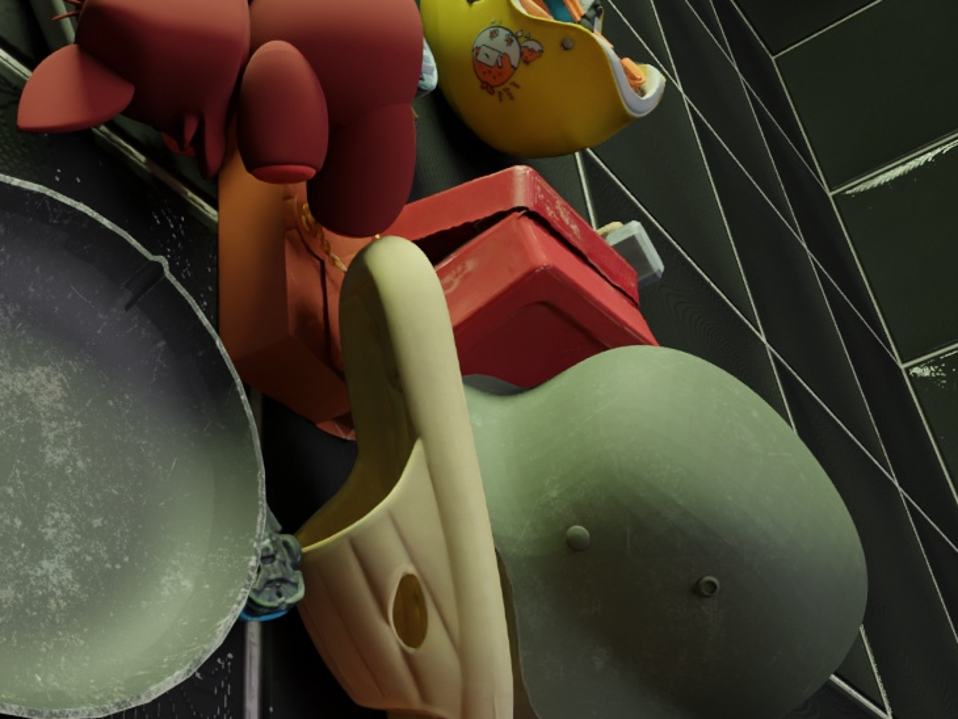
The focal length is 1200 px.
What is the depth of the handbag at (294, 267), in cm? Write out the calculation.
Edge pixels: (232, 133), (352, 438)
Actual size ≈ 18.1 cm
Size in pixels = √((352 − 232)² + (438 − 133)²) = 328 px
Depth = focal length × actual size ÷ size in pixels = 1200 × 18.1 ÷ 328 = 66.2 cm
